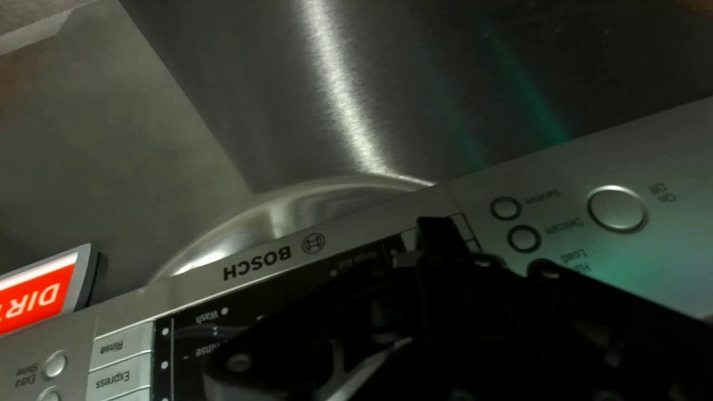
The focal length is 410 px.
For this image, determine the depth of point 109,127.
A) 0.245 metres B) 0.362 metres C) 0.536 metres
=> B)
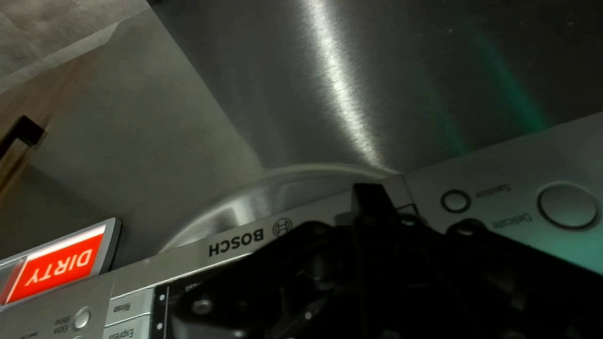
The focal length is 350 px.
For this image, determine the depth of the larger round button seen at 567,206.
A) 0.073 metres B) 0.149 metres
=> B)
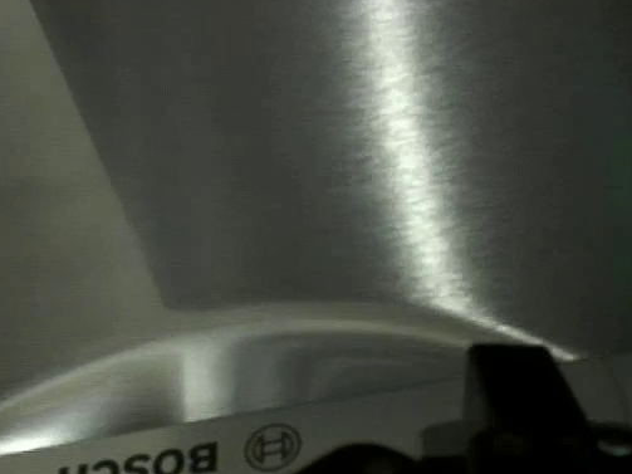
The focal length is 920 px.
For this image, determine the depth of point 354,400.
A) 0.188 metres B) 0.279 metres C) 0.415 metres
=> A)
